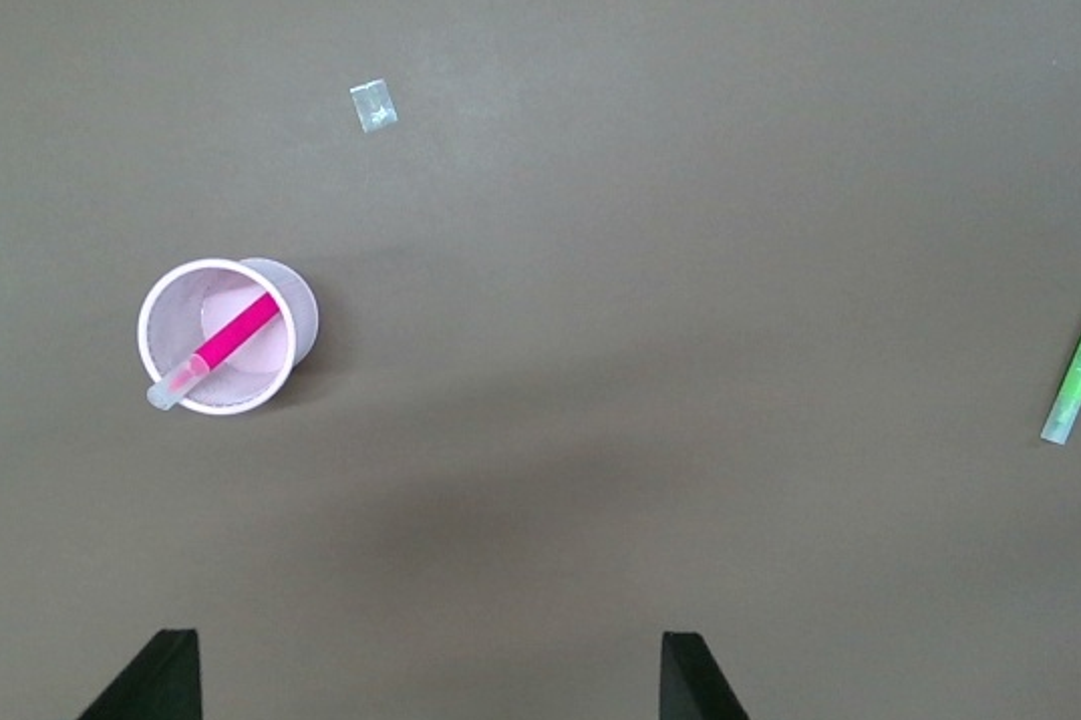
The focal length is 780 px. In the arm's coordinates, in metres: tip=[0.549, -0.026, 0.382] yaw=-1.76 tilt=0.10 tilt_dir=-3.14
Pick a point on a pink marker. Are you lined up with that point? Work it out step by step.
Pink marker: at (188, 375)
Spot straight below the gripper: (458, 343)
Offset right in the image ≈ -0.153 m
Offset up in the image ≈ 0.002 m
Image right, in the arm's axes = (cos(yaw), sin(yaw)) = (cos(-1.76), sin(-1.76)) = (-0.188, -0.982)
Image up, in the arm's axes = (-sin(yaw), cos(yaw)) = (0.982, -0.188)
Move = offset right × image right + offset up × image up = -0.153 × (-0.188, -0.982) + 0.002 × (0.982, -0.188) = (0.031, 0.150) m
Goal = tip + move = (0.549, -0.026) + (0.031, 0.150) = (0.580, 0.124) m
Distance to move = √(0.031² + 0.150²) = 0.153 m
Lined up (within 0.02 m)? 0.153 ≥ 0.02, so no
